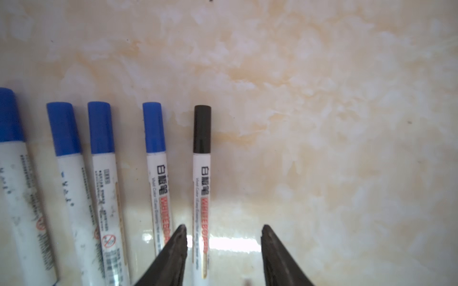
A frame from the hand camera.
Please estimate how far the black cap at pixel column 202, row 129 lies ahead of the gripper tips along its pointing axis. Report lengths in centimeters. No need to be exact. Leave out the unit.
5
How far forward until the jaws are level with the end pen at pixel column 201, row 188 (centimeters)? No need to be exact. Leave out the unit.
3
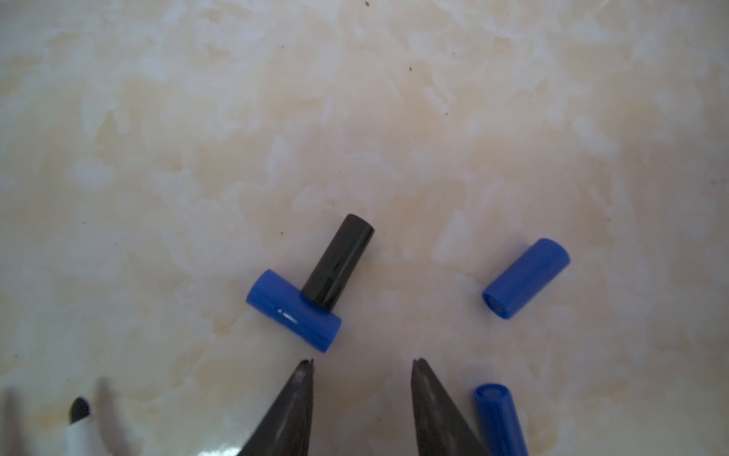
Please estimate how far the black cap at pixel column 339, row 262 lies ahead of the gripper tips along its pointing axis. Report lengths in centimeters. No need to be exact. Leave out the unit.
2
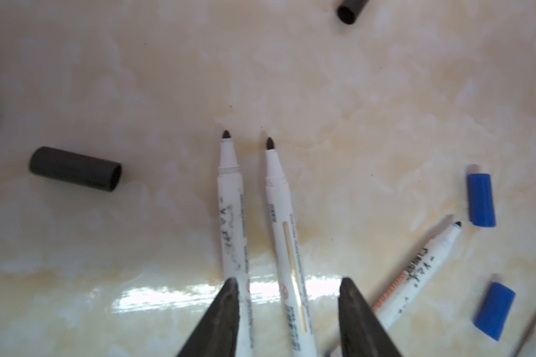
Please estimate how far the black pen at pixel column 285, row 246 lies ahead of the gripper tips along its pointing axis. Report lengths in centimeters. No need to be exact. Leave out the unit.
4
